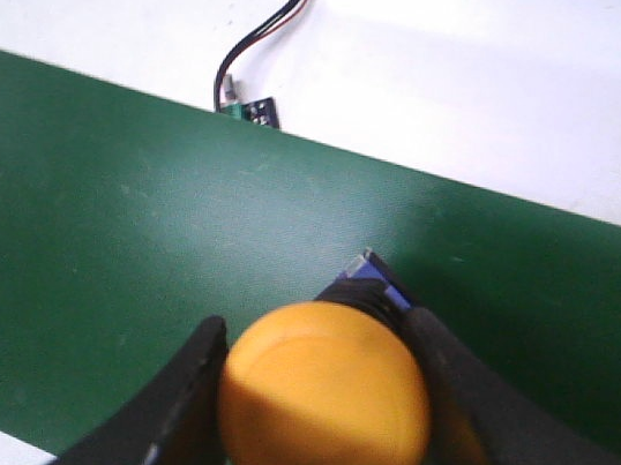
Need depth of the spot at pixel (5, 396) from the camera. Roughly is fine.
It's roughly 24 centimetres from the lens.
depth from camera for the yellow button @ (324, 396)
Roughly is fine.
I'd say 9 centimetres.
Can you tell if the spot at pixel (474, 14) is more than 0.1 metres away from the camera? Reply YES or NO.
YES
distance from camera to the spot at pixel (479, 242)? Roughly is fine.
Approximately 20 centimetres.
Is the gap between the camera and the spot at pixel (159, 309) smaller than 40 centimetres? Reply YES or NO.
YES
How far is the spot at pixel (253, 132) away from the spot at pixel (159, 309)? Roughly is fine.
~8 centimetres
